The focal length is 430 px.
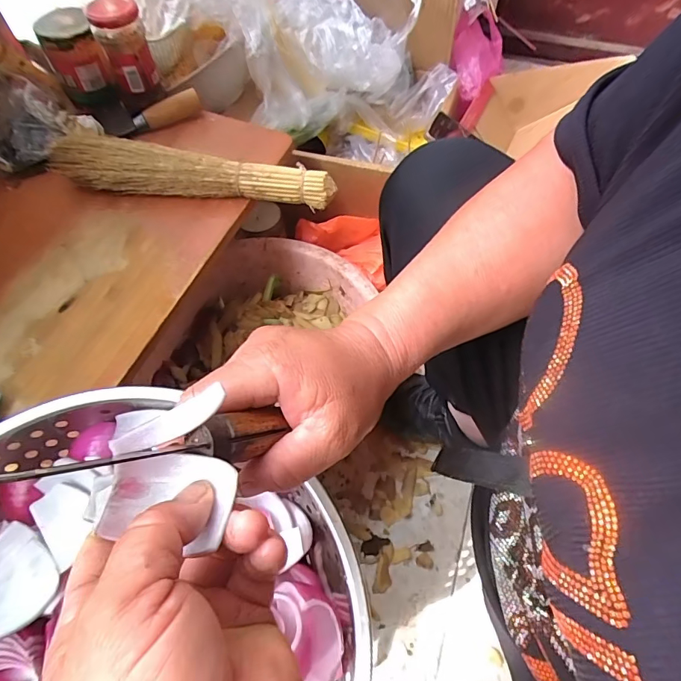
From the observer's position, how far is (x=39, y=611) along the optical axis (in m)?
0.296

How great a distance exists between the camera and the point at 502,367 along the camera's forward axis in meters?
0.378

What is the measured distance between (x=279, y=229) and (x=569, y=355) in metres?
0.679

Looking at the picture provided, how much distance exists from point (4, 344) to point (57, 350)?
2.18 inches

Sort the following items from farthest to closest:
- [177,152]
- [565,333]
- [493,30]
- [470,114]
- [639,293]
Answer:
[493,30], [470,114], [177,152], [565,333], [639,293]

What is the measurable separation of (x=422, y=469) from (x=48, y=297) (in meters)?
0.545

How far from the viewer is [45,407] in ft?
1.020

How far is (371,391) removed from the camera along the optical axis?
234 mm

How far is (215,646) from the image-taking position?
135mm

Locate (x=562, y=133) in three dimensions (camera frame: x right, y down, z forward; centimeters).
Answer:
(14.7, -13.7, 28.2)

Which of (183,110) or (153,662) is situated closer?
(153,662)

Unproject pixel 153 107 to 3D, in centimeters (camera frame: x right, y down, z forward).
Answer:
(-27.1, -33.9, 62.0)

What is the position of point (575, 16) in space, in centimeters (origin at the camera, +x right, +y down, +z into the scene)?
(67.4, -93.1, 122.7)

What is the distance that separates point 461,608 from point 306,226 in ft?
2.014

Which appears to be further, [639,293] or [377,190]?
[377,190]

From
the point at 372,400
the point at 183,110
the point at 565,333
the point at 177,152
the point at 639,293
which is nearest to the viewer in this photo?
the point at 639,293

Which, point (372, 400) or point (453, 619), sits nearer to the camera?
point (372, 400)

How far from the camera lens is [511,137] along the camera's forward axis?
33.99 inches

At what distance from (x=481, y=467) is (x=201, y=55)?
78.0cm

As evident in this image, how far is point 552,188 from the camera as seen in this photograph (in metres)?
0.274

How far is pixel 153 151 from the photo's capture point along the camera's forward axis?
0.541m

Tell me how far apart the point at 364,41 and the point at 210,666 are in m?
0.777

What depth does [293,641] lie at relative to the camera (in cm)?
25.3
